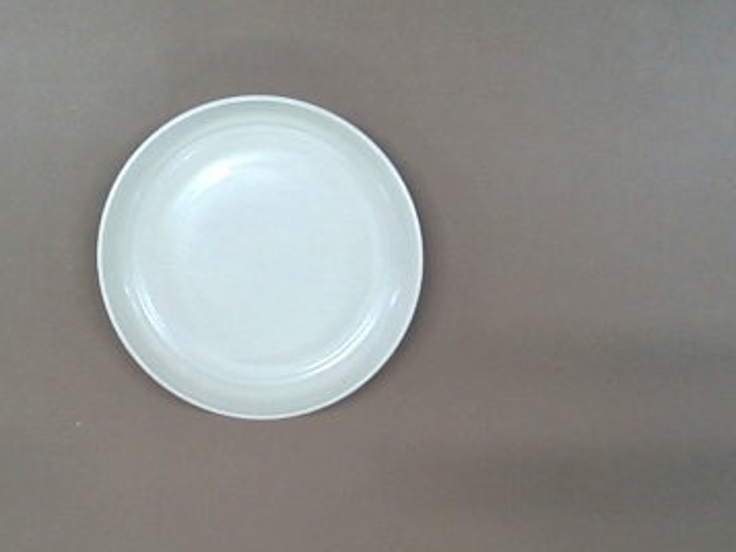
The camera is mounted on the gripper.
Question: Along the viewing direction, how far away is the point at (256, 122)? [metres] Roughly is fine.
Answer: 0.48 m.

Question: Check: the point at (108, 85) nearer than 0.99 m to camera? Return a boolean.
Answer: True

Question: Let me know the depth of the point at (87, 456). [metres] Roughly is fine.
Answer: 0.52 m.

